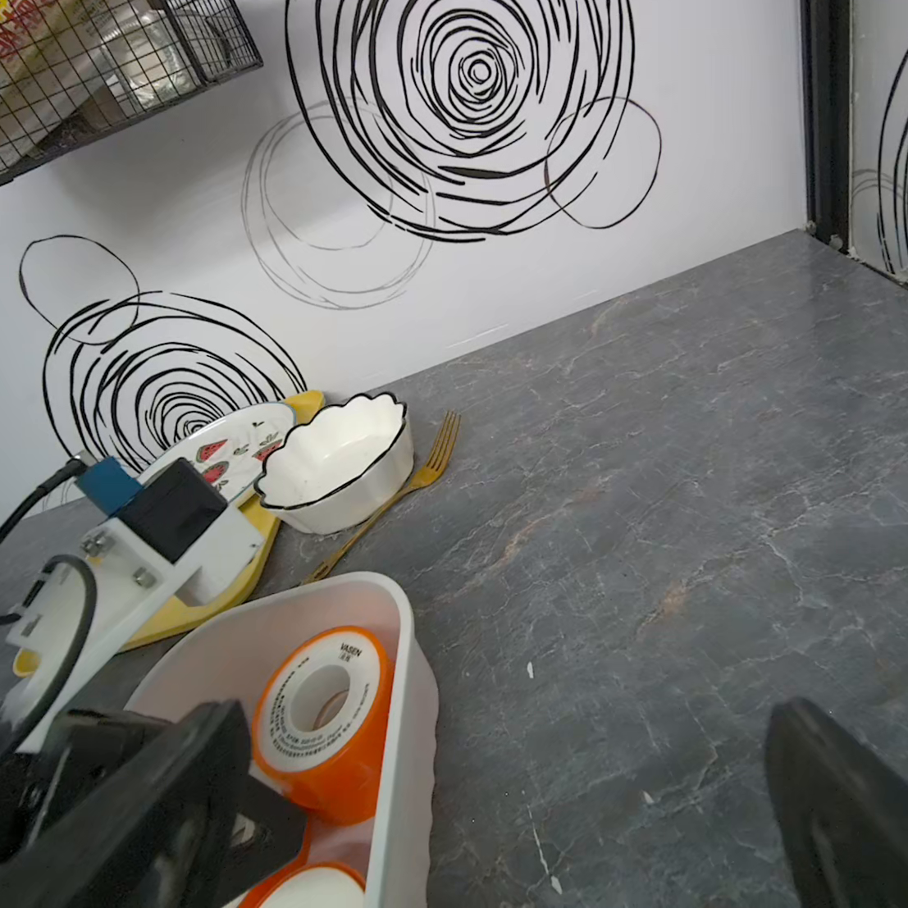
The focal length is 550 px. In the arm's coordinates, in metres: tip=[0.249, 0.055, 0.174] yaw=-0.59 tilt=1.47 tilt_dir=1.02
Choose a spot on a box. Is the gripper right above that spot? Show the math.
Box: pixel (414, 691)
Where the gripper would land: below the image
Offset right in the image ≈ -0.092 m
Offset up in the image ≈ 0.094 m
Image right, in the arm's axes = (cos(yaw), sin(yaw)) = (cos(-0.59), sin(-0.59)) = (0.831, -0.556)
Image up, in the arm's axes = (-sin(yaw), cos(yaw)) = (0.556, 0.831)
Move = offset right × image right + offset up × image up = -0.092 × (0.831, -0.556) + 0.094 × (0.556, 0.831) = (-0.024, 0.129) m
Goal = tip + move = (0.249, 0.055) + (-0.024, 0.129) = (0.225, 0.184) m
Distance to move = √((-0.024)² + 0.129²) = 0.131 m
Lined up (within 0.02 m)? 0.131 ≥ 0.02, so no
